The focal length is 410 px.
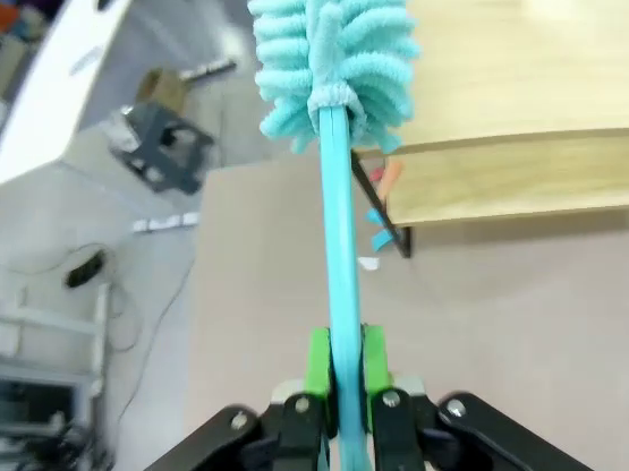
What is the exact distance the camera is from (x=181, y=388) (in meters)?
1.667

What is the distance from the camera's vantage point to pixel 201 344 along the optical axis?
2.321ft

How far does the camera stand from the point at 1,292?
242.0 cm

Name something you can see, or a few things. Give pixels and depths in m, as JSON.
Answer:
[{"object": "teal duster", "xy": [341, 215], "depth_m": 0.131}]

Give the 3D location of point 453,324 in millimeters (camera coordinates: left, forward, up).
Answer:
(-203, 569, -130)

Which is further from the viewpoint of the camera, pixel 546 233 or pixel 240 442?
pixel 546 233

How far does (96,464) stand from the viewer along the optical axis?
5.312 feet

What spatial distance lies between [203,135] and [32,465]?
1875 millimetres

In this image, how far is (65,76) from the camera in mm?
1284

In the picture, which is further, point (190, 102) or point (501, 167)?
point (190, 102)

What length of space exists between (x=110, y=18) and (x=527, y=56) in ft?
5.128

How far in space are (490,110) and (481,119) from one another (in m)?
0.011

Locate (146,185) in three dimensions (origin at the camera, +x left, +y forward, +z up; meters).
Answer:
(0.889, 2.053, 0.266)

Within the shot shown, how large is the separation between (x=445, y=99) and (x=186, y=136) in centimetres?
195.7

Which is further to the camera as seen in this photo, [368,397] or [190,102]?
[190,102]

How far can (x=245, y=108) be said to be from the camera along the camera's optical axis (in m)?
2.110

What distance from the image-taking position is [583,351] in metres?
0.485

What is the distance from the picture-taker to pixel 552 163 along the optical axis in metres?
0.427
